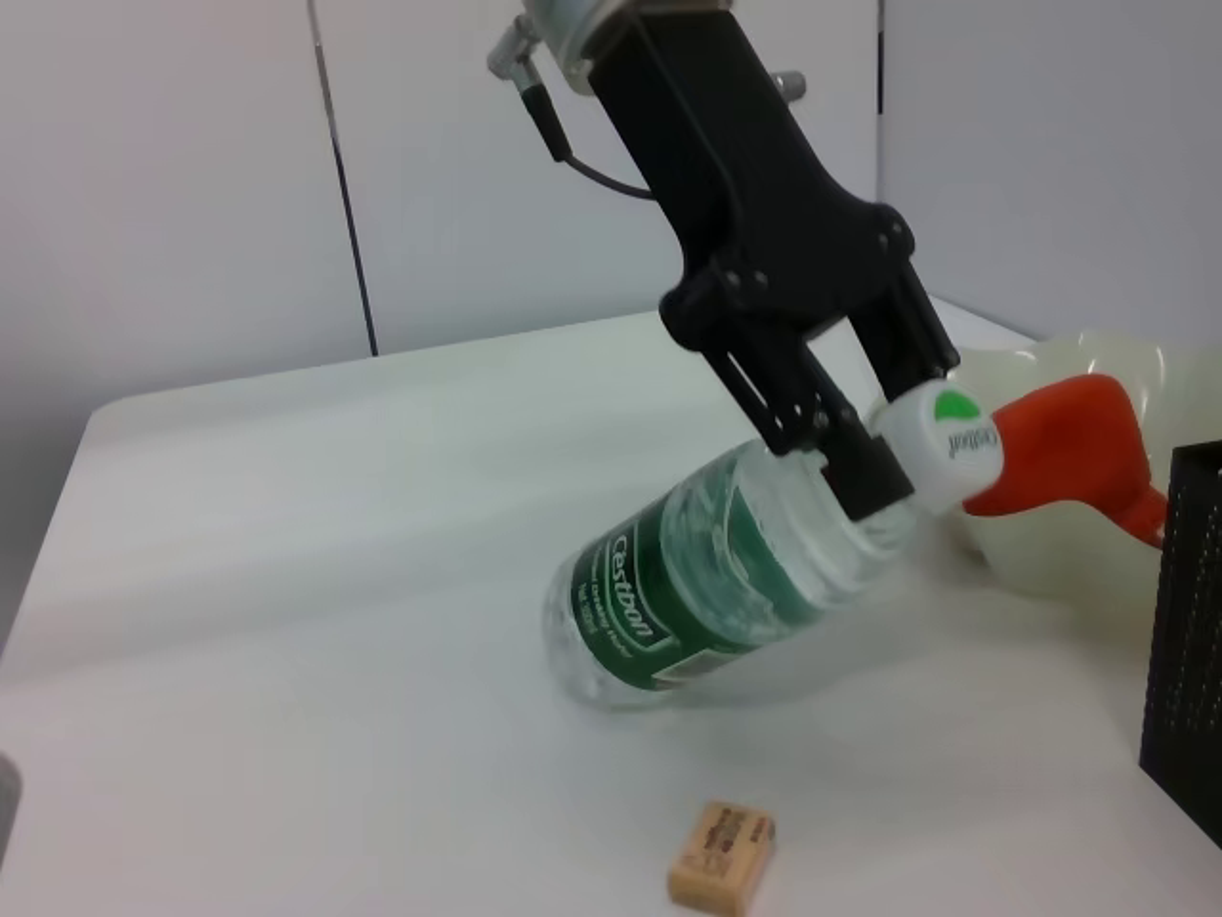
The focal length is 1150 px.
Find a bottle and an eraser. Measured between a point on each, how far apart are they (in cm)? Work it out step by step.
Bottle: at (716, 583), depth ~ 34.7 cm
Eraser: at (724, 853), depth ~ 33.6 cm
Offset across the image ~ 7.6 cm
Depth offset = 34.7 - 33.6 = 1.1 cm
Distance = sqrt(offset across the image**2 + depth offset**2) = sqrt(7.6**2 + 1.1**2) = 7.7 cm
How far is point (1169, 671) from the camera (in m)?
0.347
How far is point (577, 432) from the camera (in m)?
0.675
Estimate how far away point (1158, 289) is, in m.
0.649
